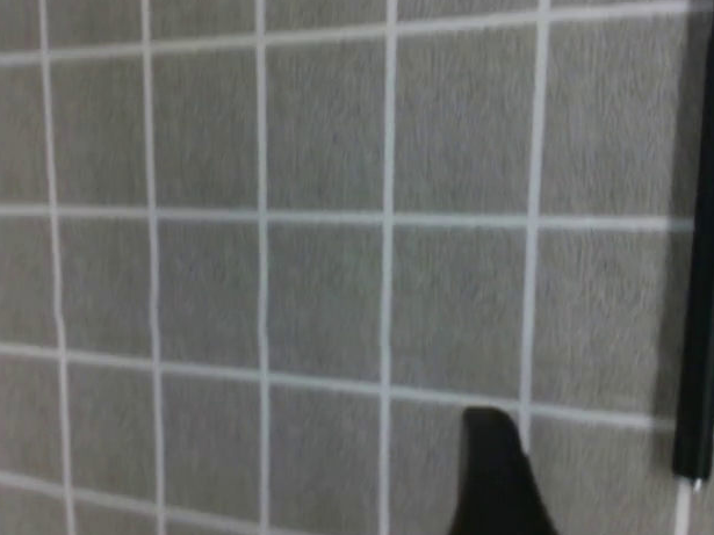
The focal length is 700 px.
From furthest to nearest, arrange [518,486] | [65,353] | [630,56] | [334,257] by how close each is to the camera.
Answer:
[65,353], [334,257], [630,56], [518,486]

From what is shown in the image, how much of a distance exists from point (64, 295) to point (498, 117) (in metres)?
0.171

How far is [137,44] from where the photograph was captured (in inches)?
9.34

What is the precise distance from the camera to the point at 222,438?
243 mm

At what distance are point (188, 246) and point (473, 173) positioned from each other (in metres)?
0.101

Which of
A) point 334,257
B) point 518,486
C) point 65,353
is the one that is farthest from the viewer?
point 65,353

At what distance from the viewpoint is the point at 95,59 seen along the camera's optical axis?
24.5cm

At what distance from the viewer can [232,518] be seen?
244 millimetres

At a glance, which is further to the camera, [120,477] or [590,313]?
[120,477]

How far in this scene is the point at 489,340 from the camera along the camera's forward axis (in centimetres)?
20.4

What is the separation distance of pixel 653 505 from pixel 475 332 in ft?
0.214

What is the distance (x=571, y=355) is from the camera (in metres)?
0.195

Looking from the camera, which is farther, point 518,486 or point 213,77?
point 213,77

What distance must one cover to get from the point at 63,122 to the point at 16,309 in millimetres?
75

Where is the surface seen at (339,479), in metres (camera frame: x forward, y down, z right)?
(0.227, 0.069, -0.006)

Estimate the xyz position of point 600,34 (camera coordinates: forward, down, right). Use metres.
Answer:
(0.183, -0.060, 0.063)

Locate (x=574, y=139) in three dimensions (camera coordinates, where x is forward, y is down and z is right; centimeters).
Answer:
(19.0, -3.4, 5.8)

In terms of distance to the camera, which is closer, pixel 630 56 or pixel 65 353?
pixel 630 56

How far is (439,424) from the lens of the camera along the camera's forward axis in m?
0.211

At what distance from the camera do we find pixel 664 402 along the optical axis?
7.26 inches

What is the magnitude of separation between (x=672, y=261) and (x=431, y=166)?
7.0 cm

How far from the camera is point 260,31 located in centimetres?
21.9

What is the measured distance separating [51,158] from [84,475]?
0.120 m
